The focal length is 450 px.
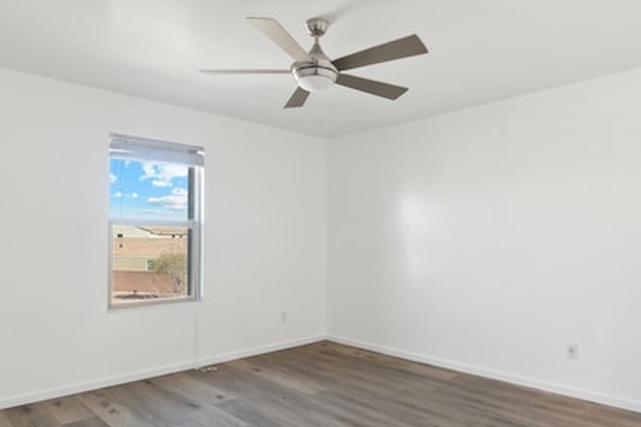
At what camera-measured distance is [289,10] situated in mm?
2494

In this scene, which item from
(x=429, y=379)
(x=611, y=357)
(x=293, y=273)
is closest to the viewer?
(x=611, y=357)

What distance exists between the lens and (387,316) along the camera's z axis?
16.4 feet

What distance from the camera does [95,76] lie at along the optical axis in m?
3.53

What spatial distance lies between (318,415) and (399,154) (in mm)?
2865

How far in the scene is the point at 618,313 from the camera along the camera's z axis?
3.46m

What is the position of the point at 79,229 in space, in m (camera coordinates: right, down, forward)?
(-2.00, 0.14, 3.71)

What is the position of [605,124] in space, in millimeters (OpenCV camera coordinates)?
(2212, -687, 3585)

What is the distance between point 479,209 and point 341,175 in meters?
1.83

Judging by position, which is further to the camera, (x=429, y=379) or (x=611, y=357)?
(x=429, y=379)

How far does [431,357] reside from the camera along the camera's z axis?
4.58 metres

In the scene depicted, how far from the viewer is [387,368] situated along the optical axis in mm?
4436

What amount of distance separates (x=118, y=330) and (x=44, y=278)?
76 cm

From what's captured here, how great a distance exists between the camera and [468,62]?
3255mm

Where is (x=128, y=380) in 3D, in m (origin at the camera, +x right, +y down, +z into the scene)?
(-1.69, 1.47, 3.91)

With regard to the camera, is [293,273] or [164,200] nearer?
[164,200]

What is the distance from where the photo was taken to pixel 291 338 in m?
5.27

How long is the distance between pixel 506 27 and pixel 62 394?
4117 millimetres

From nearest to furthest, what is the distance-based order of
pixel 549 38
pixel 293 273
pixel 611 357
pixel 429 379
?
1. pixel 549 38
2. pixel 611 357
3. pixel 429 379
4. pixel 293 273

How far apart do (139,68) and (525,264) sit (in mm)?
3539

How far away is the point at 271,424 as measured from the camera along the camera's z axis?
3.04m

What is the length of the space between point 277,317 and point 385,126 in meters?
2.48

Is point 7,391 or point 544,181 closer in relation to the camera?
point 7,391
